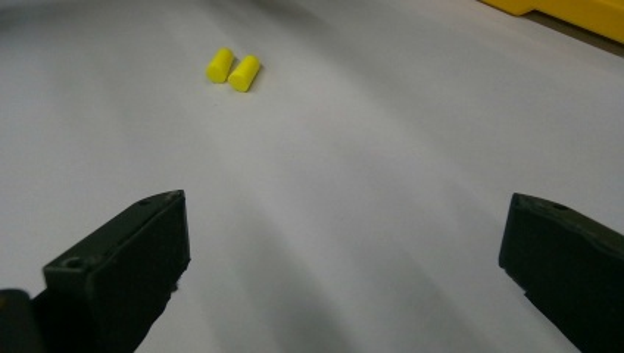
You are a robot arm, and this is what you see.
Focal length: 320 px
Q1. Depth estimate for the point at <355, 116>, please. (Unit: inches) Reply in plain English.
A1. 6.8 inches from the camera.

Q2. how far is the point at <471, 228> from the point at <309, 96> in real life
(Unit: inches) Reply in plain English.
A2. Just about 4.3 inches.

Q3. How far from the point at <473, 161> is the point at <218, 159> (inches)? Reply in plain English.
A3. Best guess: 4.9 inches.

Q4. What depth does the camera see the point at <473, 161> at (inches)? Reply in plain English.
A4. It's 5.9 inches away.

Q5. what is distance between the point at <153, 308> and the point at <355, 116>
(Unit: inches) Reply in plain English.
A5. approx 5.3 inches

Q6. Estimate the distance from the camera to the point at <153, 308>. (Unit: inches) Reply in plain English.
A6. That's 2.6 inches.

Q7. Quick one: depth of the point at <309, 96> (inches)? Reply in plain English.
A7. Estimated at 7.3 inches.

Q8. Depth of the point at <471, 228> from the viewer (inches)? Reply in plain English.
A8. Looks like 5.2 inches.

